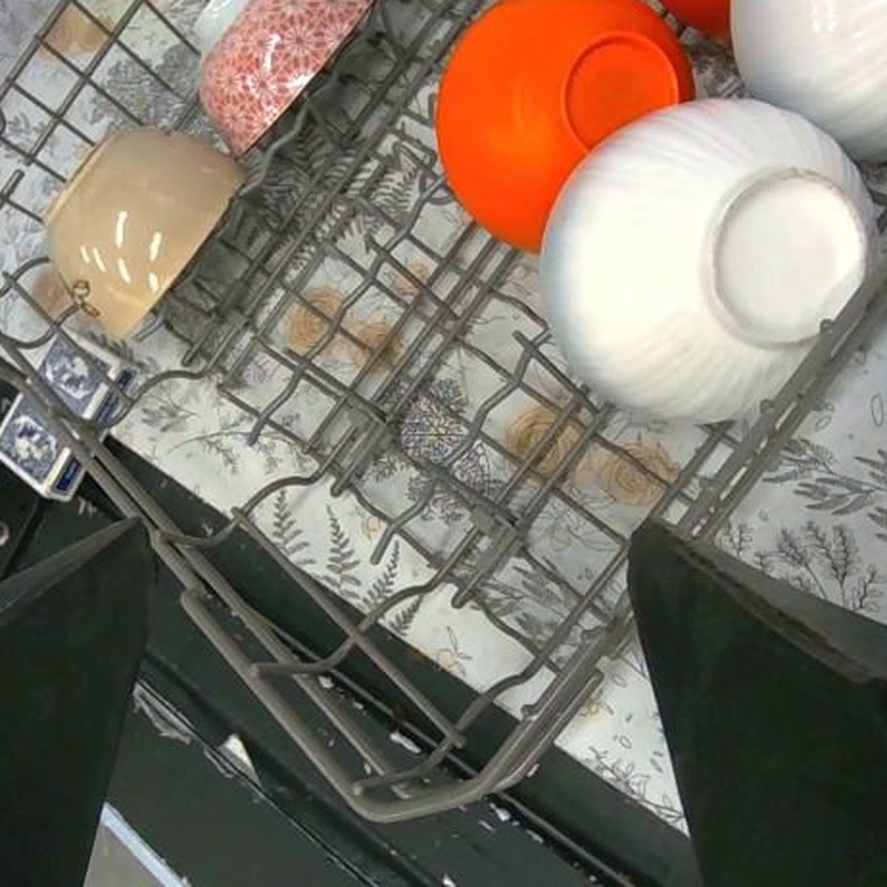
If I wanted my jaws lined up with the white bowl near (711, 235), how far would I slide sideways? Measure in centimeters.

It's 9.7 cm to the right.

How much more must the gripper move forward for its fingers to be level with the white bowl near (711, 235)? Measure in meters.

I'd say 0.127 m.

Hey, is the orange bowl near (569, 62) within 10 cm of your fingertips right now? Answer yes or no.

no

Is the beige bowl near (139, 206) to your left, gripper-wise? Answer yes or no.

yes

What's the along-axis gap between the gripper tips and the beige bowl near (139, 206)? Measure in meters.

Close to 0.251 m.

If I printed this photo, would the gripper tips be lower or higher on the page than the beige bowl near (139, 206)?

In the photo, the gripper tips appear lower than the beige bowl near (139, 206).

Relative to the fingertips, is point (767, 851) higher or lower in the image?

Point (767, 851) is lower in the image.

